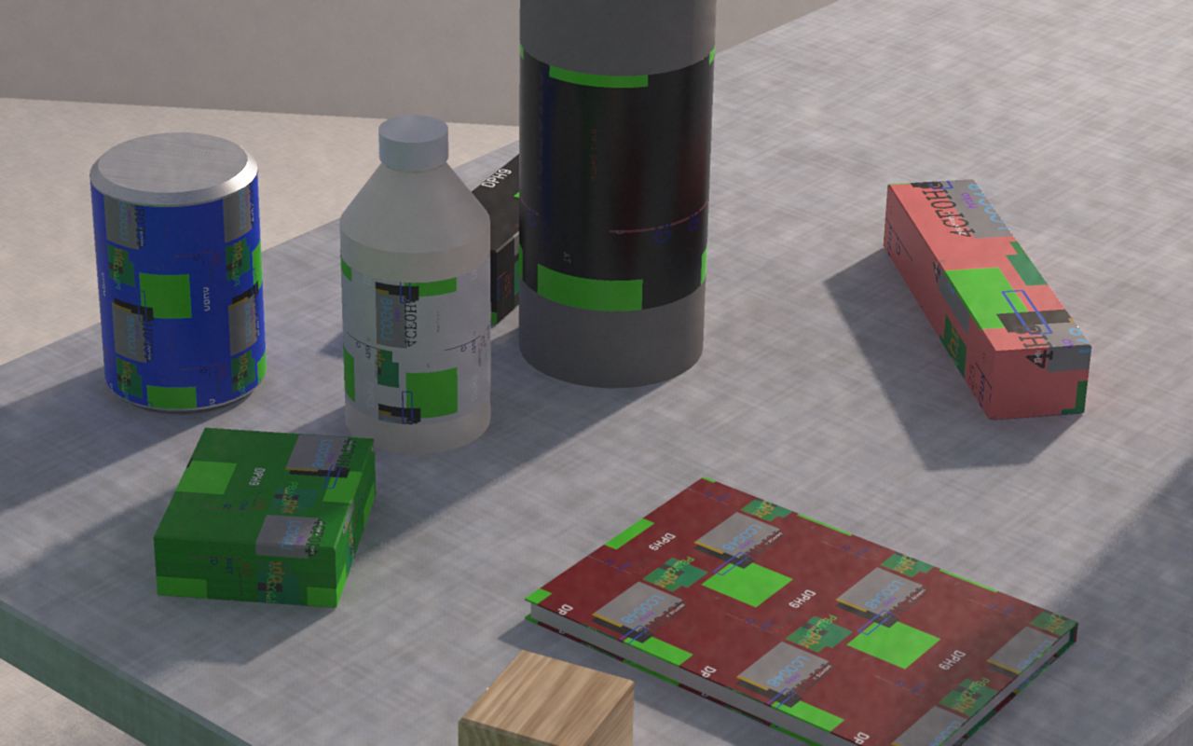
The z-distance from the camera to the book at (802, 623) is 110 cm.
The distance from the camera to the can at (179, 271) comes out to 122 cm.
Relative to the camera, the bottle at (416, 297) sits at a depth of 120 cm.
The picture puts the box at (267, 518) at a depth of 113 cm.
Comparing the spot at (527, 735) with the spot at (476, 395), the nearer to the camera is the spot at (527, 735).
Comparing the spot at (461, 491) and the spot at (17, 683), the smaller distance from the camera belongs to the spot at (461, 491).
The vector from the can at (179, 271) to the bottle at (416, 297) has a length of 11 cm.
